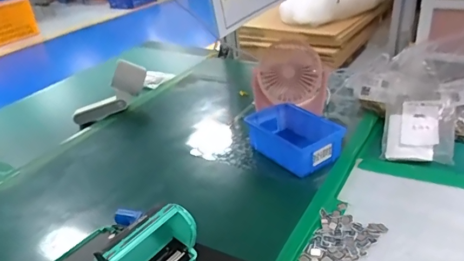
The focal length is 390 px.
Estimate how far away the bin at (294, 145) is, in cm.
64.4
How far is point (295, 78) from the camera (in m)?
0.678
